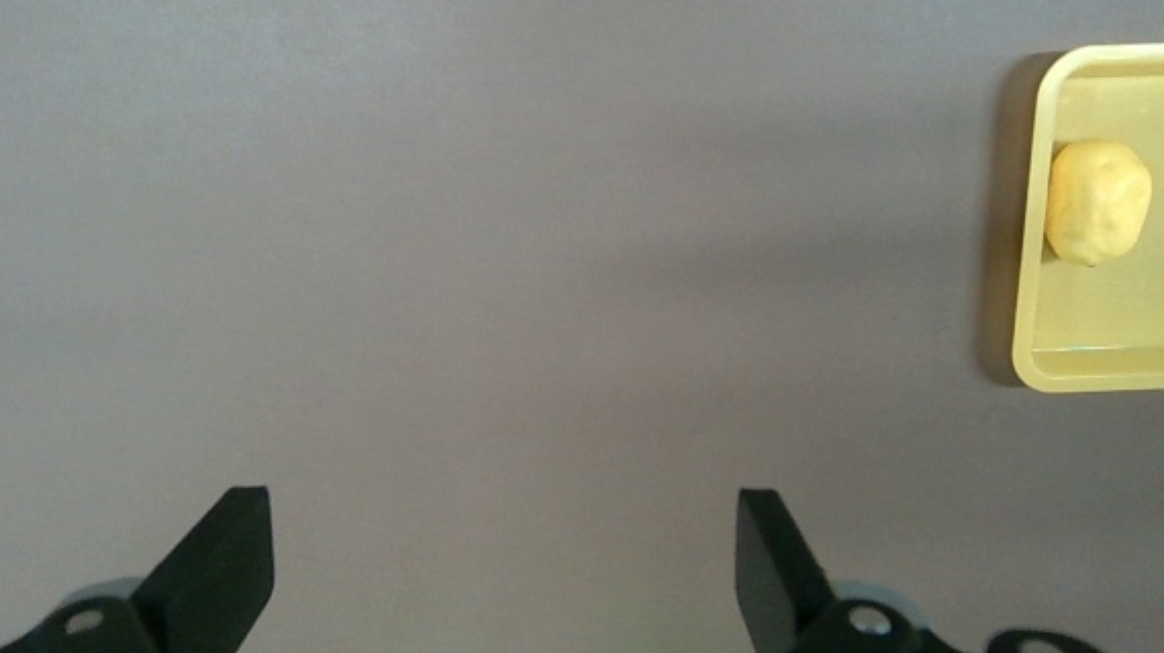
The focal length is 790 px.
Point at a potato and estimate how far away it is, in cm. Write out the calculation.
Pixel: (1099, 203)
Edges: (1092, 266), (1105, 138)
Apparent size = sqrt((1105 - 1092)^2 + (266 - 138)^2) = 129 px
Real size: about 9.4 cm
Distance = focal length * real size / apparent size = 790 * 9.4 / 129 = 57.6 cm
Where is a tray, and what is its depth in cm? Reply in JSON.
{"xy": [1122, 358], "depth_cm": 62.2}
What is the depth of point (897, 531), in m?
0.656
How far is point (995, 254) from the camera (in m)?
0.608
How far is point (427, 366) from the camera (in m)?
0.626
